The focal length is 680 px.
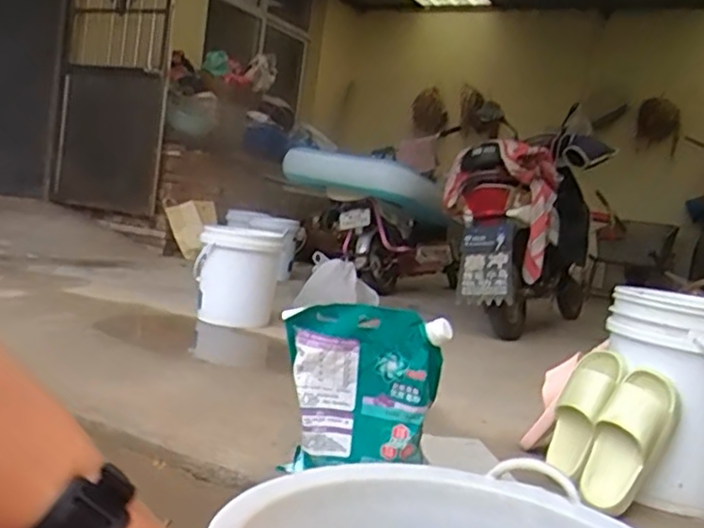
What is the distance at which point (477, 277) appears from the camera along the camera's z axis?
2807mm

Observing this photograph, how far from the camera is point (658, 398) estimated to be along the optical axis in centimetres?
118.6

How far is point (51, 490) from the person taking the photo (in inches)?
13.71

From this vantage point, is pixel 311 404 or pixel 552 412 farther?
pixel 552 412

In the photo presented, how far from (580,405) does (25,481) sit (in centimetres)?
113.1

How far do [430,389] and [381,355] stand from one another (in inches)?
3.91

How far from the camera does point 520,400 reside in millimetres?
1920

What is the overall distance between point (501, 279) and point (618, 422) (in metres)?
1.56

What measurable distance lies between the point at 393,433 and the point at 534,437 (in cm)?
46.0

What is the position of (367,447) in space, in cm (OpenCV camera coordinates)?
(2.5, 30.4, 113.1)

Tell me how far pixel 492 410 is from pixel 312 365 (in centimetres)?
82.4

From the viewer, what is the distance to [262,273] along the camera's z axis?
2428 mm

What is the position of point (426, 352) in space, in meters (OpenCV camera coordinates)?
(0.119, 0.142, 1.085)

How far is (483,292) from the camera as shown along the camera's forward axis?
9.059 ft

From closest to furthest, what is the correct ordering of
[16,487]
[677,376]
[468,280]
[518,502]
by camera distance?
[16,487]
[518,502]
[677,376]
[468,280]

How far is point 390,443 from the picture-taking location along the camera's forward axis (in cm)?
112.0

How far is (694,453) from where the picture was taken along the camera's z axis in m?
1.22

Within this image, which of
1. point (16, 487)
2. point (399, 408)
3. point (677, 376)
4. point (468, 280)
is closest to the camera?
point (16, 487)

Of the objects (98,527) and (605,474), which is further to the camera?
(605,474)

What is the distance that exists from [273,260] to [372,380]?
53.40 inches

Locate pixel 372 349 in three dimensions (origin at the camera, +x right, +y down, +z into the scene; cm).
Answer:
(3.4, 14.0, 110.8)

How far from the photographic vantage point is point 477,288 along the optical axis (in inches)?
109.82

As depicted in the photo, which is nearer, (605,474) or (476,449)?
(605,474)
